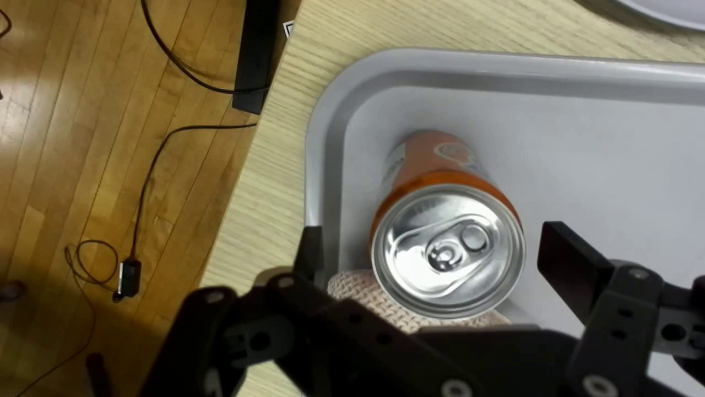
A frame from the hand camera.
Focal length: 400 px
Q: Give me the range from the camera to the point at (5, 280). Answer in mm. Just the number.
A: 1259
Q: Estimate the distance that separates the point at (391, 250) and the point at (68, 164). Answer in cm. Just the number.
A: 125.1
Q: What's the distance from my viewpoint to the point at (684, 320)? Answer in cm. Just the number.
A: 10.5
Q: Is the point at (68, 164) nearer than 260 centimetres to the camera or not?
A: yes
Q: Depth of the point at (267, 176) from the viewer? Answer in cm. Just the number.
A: 25.8
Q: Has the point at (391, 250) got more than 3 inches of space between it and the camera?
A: yes
